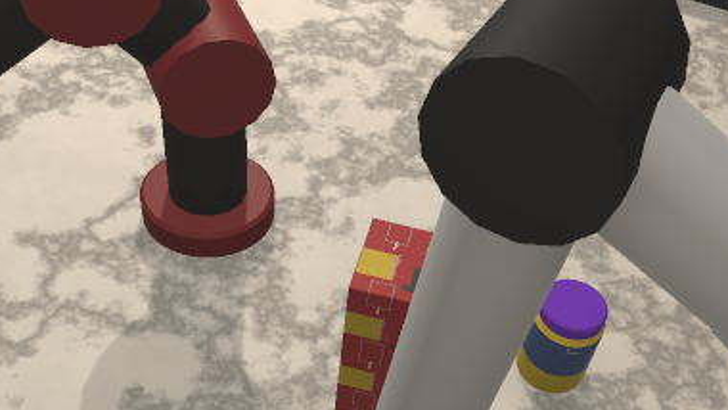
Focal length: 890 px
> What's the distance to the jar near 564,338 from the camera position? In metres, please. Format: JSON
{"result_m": 0.760}
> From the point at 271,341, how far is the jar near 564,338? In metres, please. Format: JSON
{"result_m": 0.272}
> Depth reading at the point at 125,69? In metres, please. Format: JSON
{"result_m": 1.106}
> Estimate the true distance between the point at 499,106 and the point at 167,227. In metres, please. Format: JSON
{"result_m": 0.658}
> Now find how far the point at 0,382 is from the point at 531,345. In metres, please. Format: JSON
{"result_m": 0.461}
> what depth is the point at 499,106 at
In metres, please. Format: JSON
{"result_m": 0.267}
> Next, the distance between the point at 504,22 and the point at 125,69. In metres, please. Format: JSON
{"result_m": 0.895}
